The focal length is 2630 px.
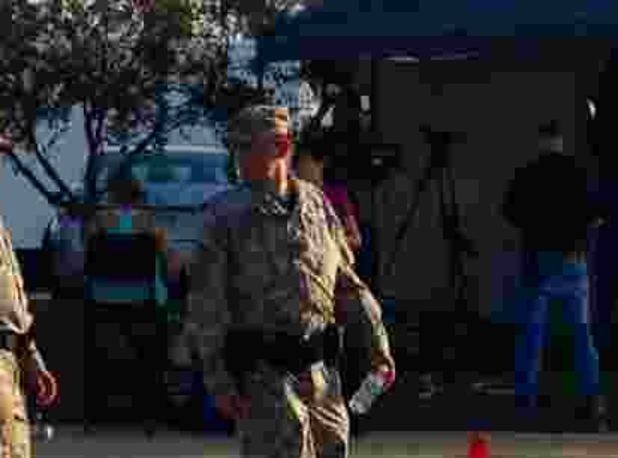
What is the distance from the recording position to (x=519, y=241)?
62.2ft

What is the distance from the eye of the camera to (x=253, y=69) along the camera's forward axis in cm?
1737

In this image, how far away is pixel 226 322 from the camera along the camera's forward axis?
8563mm

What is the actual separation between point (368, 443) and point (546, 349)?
403 centimetres

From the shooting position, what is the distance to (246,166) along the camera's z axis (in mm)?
8608

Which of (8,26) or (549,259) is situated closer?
(549,259)

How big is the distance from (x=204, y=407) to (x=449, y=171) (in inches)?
180

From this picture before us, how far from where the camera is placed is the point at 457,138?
761 inches

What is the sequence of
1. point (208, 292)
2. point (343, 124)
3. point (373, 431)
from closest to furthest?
point (208, 292) < point (373, 431) < point (343, 124)

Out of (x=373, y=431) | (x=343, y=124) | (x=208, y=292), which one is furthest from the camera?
(x=343, y=124)

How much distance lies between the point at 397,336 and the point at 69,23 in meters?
3.49

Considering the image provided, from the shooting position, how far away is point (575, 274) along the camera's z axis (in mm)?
15671

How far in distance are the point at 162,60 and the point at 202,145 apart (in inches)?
240

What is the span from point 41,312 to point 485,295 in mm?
3673

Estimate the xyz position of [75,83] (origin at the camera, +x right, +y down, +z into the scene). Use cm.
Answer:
(-171, -107, 1927)

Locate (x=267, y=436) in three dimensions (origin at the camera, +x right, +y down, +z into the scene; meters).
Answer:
(-0.13, 0.67, 8.48)

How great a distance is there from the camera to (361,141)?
18531 mm

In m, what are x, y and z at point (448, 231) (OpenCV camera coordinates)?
(1.00, 0.02, 18.99)

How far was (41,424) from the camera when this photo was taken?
596 inches

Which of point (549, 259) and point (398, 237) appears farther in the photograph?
point (398, 237)

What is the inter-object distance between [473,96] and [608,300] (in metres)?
1.87

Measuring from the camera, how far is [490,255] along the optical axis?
1943cm
